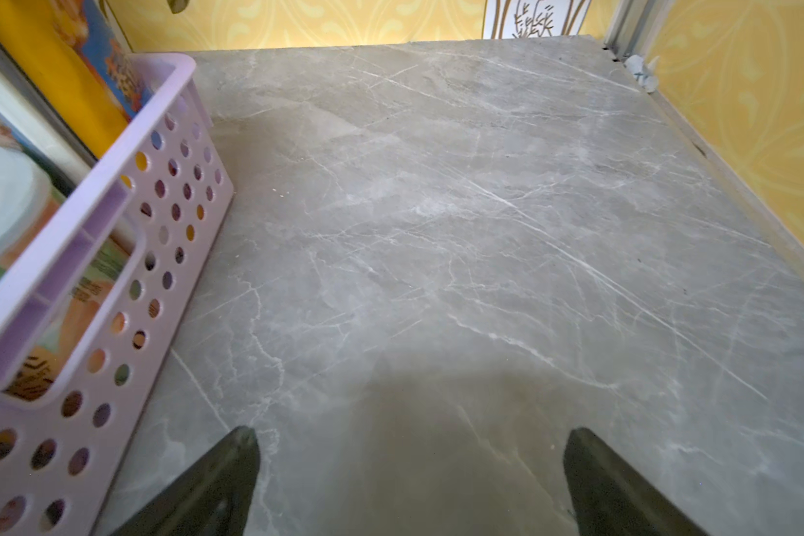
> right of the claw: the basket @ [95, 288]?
nope
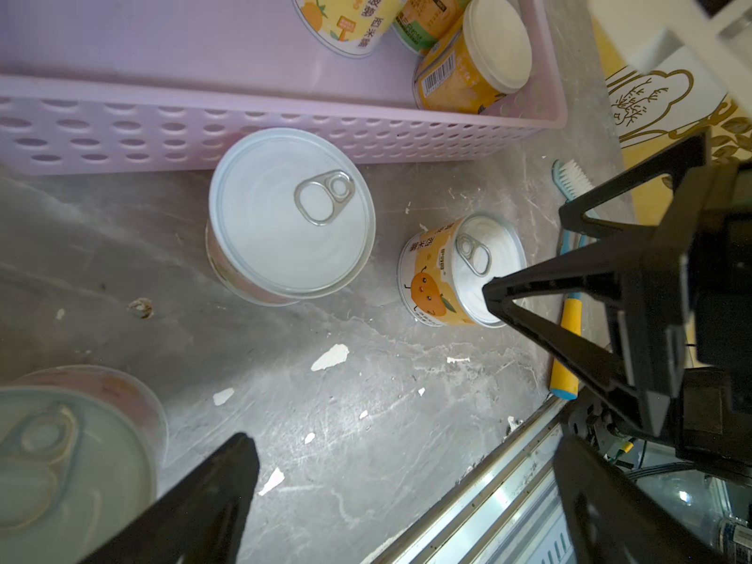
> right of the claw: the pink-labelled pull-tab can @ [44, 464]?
nope
